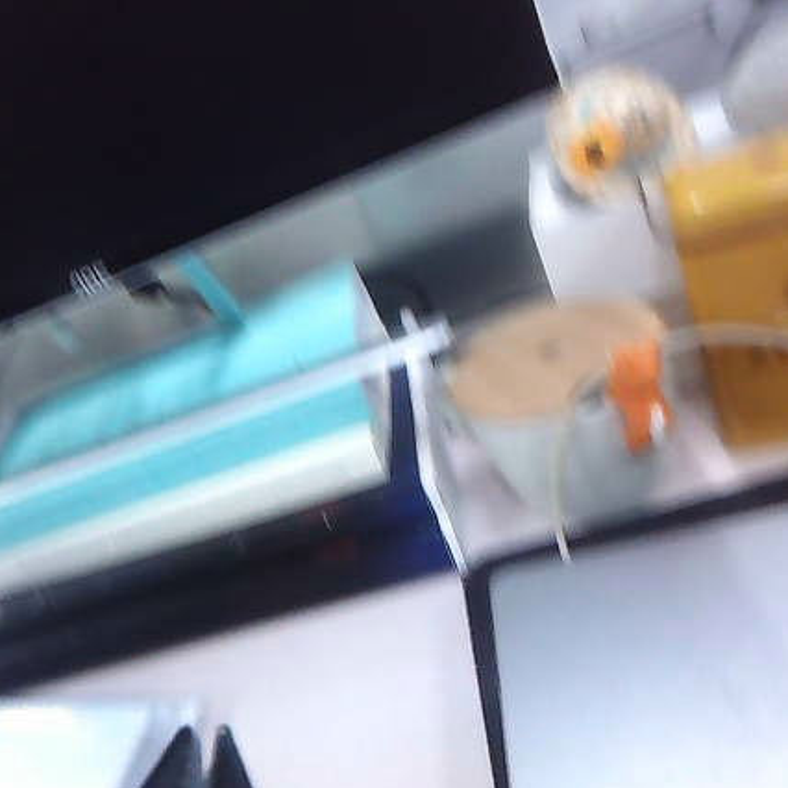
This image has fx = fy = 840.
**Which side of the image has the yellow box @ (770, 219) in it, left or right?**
right

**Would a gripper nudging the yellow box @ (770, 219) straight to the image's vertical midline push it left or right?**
left

